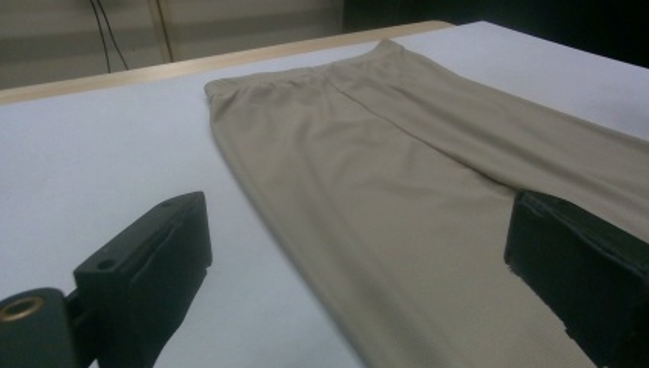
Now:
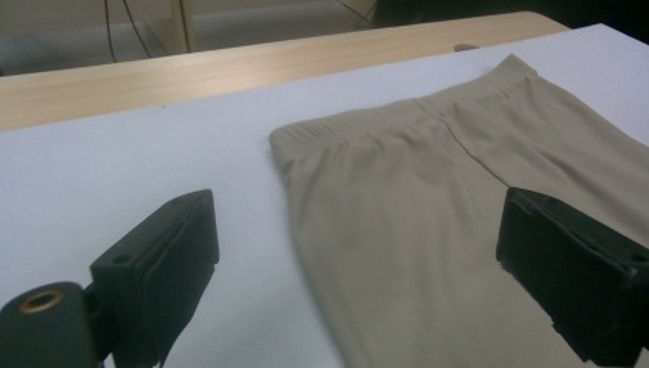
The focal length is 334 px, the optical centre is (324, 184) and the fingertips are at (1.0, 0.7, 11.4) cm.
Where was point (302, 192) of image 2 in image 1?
[218, 108]
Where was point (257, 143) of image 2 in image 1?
[196, 92]
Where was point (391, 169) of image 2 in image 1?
[278, 97]
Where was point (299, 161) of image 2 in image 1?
[218, 95]
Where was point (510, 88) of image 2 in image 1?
[381, 57]
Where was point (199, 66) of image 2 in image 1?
[167, 70]
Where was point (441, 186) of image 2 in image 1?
[313, 106]
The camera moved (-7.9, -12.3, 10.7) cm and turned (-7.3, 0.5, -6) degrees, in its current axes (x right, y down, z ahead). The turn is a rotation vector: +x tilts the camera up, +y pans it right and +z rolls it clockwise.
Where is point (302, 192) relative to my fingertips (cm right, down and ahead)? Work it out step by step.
Same point in image 1: (218, 108)
Lens distortion: small
Without the rotation = (218, 108) rotated by (7.3, -0.5, 6) degrees = (222, 50)
Shift in y = 50 - 192 = -142 px
Pixels from centre = 50 - 184 = -134 px
Depth = (focal length * move down - pixels from centre * move ahead) / shift = (334 * (-12.3) - (-134) * 10.7) / (-142) = (-4108.2 - (-1433.8)) / (-142) = -2674.4 / (-142) = 18.8 cm
Right of the camera = (x - centre x) * depth / focal length = (302 - 324) * 18.8 / 334 = -1.2 cm
Down from the camera = (y - centre y) * depth / focal length = (192 - 184) * 18.8 / 334 = 0.5 cm
Offset = (right, down, depth) - fingertips = (-1.2, 0.5, 18.8) - (1.0, 0.7, 11.4) = (-2.2, -0.2, 7.4) cm
Would closing now pinch that exact spot? no
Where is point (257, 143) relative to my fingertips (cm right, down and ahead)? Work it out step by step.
Same point in image 1: (196, 92)
Lens distortion: small
Without the rotation = (196, 92) rotated by (7.3, -0.5, 6) degrees = (200, 30)
Shift in y = 30 - 143 = -113 px
Pixels from centre = 30 - 184 = -154 px
Depth = (focal length * move down - pixels from centre * move ahead) / shift = (334 * (-12.3) - (-154) * 10.7) / (-113) = (-4108.2 - (-1647.8)) / (-113) = -2460.4 / (-113) = 21.8 cm
Right of the camera = (x - centre x) * depth / focal length = (257 - 324) * 21.8 / 334 = -4.4 cm
Down from the camera = (y - centre y) * depth / focal length = (143 - 184) * 21.8 / 334 = -2.7 cm
Offset = (right, down, depth) - fingertips = (-4.4, -2.7, 21.8) - (1.0, 0.7, 11.4) = (-5.4, -3.4, 10.4) cm
Would closing now pinch that exact spot? no
